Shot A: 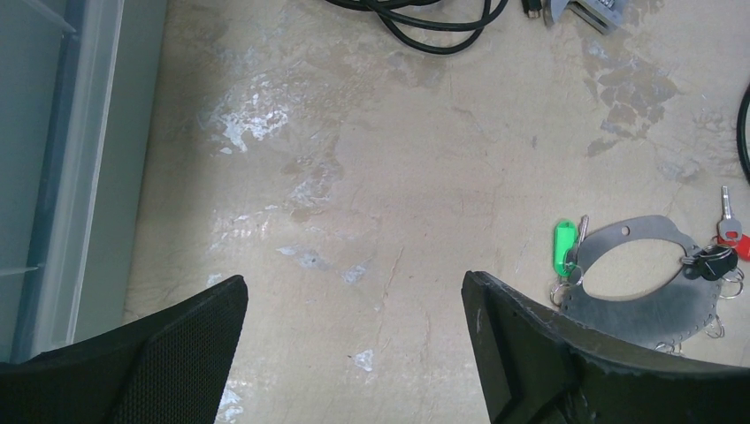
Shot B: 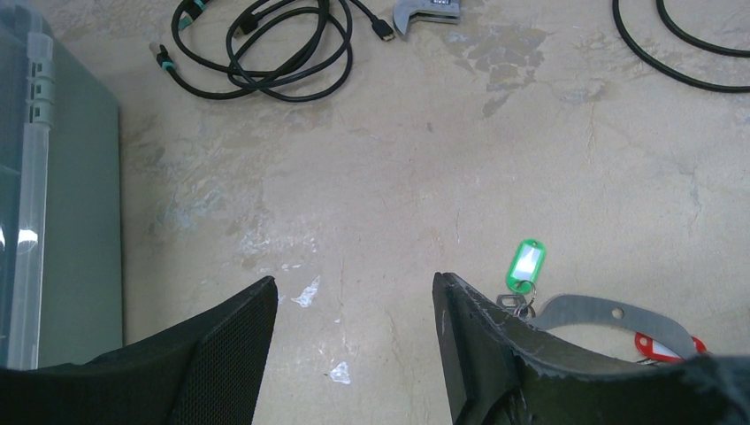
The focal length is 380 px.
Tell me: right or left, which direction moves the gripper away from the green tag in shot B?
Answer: left
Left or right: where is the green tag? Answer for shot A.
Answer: right
